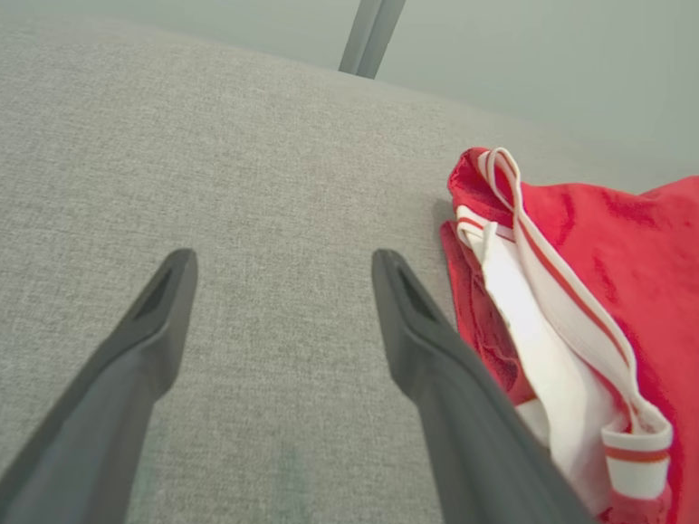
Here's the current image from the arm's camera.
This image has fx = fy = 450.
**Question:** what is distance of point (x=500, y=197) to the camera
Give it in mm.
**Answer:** 249 mm.

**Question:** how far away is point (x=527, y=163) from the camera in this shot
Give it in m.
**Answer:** 0.360 m.

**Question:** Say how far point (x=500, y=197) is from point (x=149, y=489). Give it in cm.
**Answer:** 21.2 cm.

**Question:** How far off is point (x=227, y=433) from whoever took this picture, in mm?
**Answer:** 148 mm.

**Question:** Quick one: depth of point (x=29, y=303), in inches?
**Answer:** 5.8 in.

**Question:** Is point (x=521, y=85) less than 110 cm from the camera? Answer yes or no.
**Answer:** Yes.

